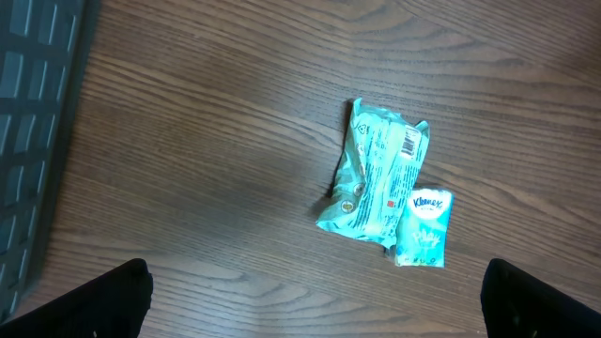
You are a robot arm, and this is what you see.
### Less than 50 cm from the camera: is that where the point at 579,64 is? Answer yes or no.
yes

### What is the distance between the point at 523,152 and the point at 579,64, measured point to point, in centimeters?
~10.1 cm

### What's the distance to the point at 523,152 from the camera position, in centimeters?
~30.8 cm

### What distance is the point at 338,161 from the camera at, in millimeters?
~294 mm

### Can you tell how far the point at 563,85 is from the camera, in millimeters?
~302 mm

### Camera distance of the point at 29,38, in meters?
~0.178 m

